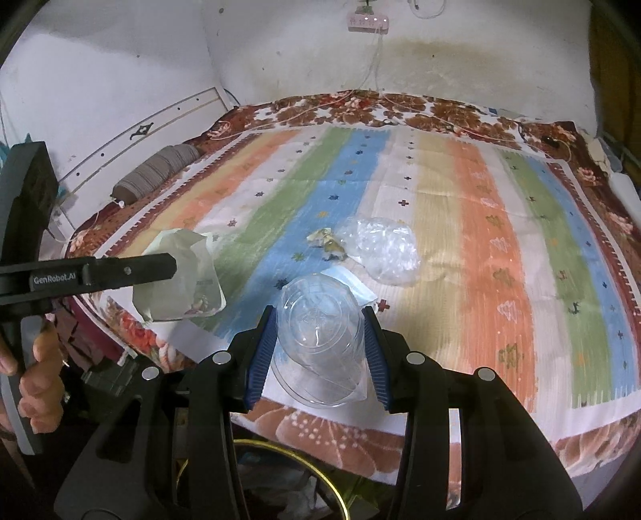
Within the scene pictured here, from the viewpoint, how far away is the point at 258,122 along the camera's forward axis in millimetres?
1055

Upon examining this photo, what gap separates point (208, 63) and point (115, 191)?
99.6cm

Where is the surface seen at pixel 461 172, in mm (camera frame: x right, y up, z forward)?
(367, 206, 529)

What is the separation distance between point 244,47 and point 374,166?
1.160 metres

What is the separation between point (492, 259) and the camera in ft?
1.084

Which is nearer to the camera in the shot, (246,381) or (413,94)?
(246,381)

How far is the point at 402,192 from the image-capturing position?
0.486 metres

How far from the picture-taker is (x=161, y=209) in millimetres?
610

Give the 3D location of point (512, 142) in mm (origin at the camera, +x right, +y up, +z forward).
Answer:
(731, 416, 641)

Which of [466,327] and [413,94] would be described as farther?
[413,94]

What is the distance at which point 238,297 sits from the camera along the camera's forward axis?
35.2cm

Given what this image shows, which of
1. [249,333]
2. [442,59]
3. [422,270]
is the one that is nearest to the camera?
[249,333]

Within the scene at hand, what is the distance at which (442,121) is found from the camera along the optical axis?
778mm

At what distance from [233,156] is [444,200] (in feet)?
2.346

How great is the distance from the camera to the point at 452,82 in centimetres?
77.5

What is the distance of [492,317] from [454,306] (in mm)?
61

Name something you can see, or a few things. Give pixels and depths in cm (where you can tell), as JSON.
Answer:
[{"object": "crumpled wrapper", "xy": [327, 241], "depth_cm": 36.7}, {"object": "clear plastic cup", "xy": [315, 348]}, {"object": "packet", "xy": [181, 287], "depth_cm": 15.9}, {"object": "rolled grey bolster", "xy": [157, 171], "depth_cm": 77.9}, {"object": "striped bedspread", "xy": [481, 239], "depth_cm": 36.3}, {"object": "clear plastic bag", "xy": [383, 248]}]

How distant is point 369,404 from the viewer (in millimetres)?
216
